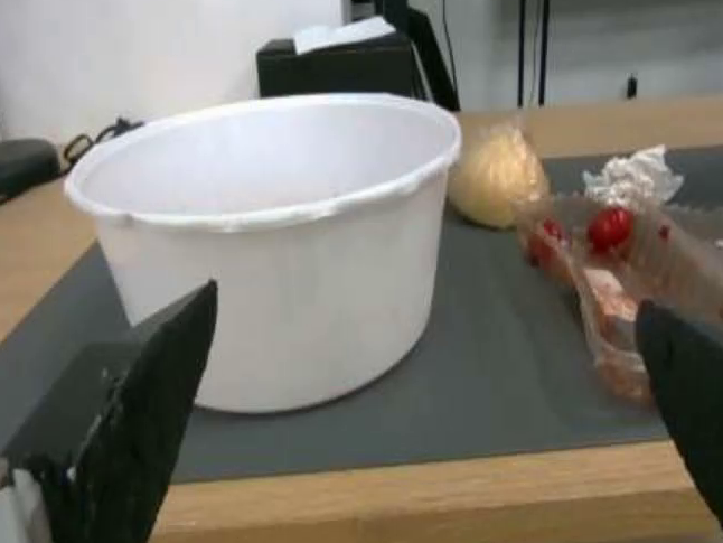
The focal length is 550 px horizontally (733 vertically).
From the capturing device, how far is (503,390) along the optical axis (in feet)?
0.951

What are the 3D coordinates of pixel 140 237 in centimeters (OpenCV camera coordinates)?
(-10.1, -1.1, 25.5)

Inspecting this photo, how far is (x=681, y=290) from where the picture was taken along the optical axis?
327 mm

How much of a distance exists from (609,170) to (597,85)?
2.903 meters

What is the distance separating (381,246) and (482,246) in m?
0.185

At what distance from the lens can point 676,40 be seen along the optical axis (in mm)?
2995

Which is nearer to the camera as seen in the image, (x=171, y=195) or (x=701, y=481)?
(x=701, y=481)

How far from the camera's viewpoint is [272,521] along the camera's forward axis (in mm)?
237

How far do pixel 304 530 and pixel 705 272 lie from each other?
25.7 cm

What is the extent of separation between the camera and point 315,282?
25.7cm

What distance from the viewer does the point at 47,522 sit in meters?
0.074

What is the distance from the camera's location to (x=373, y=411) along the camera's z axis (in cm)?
28.6

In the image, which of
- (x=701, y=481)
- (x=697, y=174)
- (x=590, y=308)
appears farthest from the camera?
(x=697, y=174)

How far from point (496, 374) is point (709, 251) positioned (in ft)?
0.526

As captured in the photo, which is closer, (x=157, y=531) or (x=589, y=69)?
(x=157, y=531)

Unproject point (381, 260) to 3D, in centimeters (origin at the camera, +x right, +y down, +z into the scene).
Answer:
(1.0, -0.4, 27.1)

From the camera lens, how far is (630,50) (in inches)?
118.56

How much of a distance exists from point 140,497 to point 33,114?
0.956m

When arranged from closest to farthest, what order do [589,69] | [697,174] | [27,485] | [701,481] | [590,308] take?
[27,485] → [701,481] → [590,308] → [697,174] → [589,69]

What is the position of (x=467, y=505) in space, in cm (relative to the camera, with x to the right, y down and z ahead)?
(4.7, 7.7, 23.3)

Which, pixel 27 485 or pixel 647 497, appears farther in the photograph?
pixel 647 497

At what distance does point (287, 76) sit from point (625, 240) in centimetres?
46.6

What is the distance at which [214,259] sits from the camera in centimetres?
24.7
